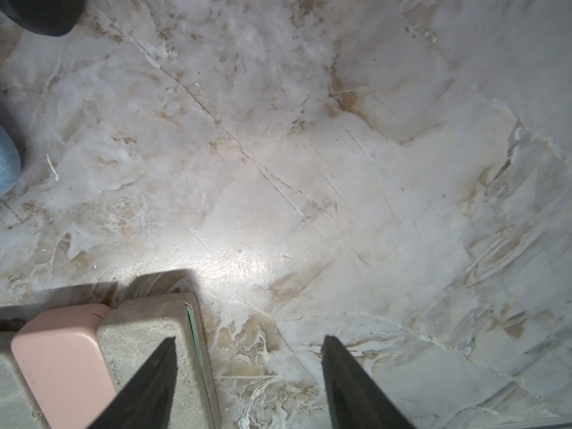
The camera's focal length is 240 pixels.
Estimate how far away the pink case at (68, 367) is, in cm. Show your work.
Physical span ~ 6.5 cm
Opposite edges: (21, 371), (106, 365)
Span in pixels = sqrt((106 - 21)**2 + (371 - 365)**2) = 85 px
Depth = focal length * physical span / span in pixels = 240 * 6.5 / 85 = 18.4 cm
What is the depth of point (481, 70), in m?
0.17
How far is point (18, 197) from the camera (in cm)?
18.0
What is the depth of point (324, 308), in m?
0.22
